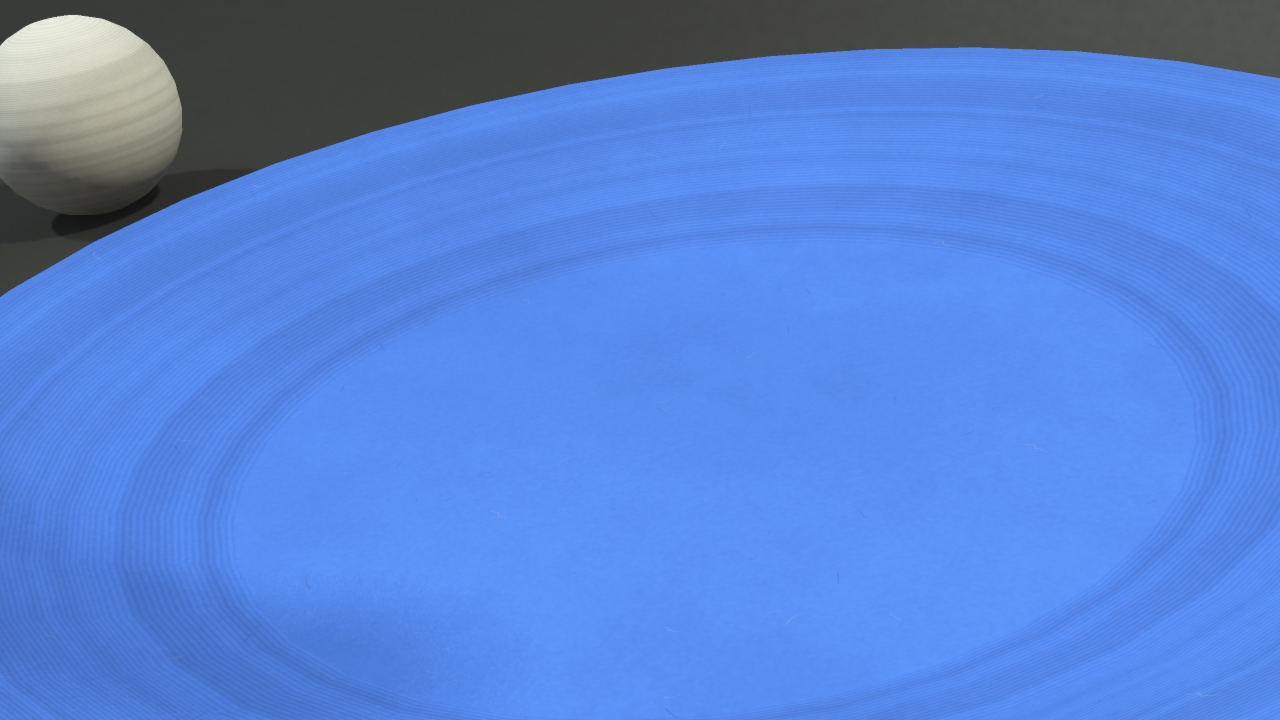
viewer distance to the ball near column 85, row 115 - 34.4 cm
3D distance between the point at column 702, row 486 and the ball near column 85, row 115 - 18.9 cm
point-to-point distance the point at column 74, row 435–the point at column 1022, row 527 - 13.1 cm
farther from viewpoint the point at column 1022, row 527 vs the point at column 898, row 35 - the point at column 898, row 35
viewer distance to the point at column 656, row 626 - 18.9 cm
the point at column 754, row 643 depth estimate - 18.3 cm
closer to camera (the point at column 74, row 435 vs the point at column 885, row 193) - the point at column 74, row 435
depth to the point at column 702, row 486 - 21.6 cm
